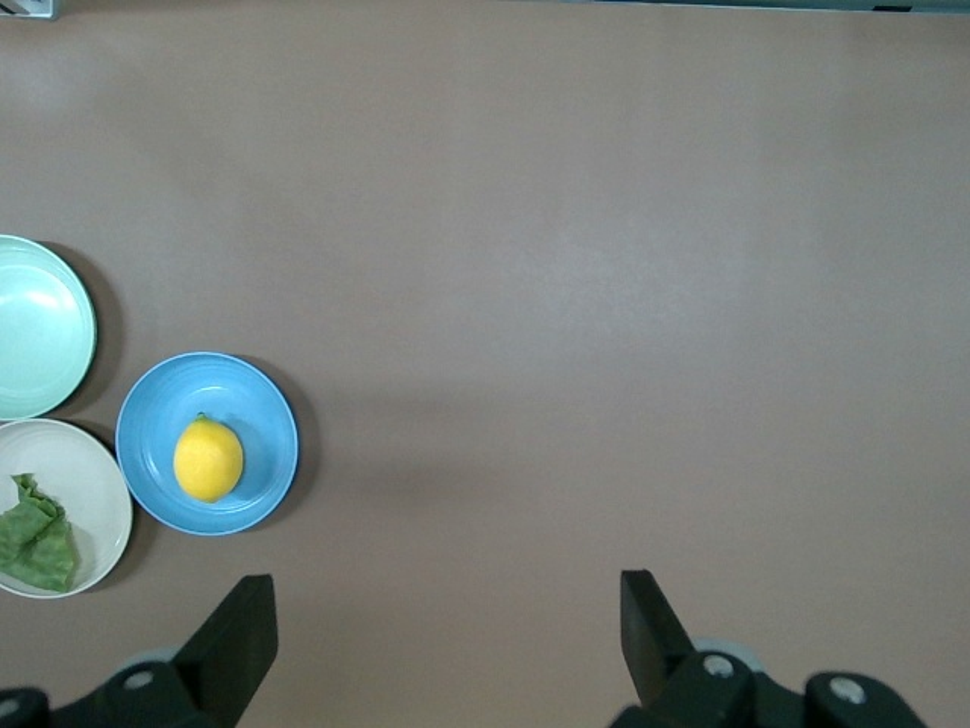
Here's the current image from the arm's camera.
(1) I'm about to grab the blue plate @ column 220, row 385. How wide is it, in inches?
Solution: About 7.8 in across.
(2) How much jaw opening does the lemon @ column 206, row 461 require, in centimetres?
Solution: Something like 7.0 cm.
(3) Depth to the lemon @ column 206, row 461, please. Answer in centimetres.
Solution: Looks like 58.7 cm.
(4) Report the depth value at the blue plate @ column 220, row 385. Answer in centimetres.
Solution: Maybe 63.7 cm.
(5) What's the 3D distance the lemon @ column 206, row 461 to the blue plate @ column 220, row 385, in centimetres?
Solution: Roughly 9.0 cm in a straight line.
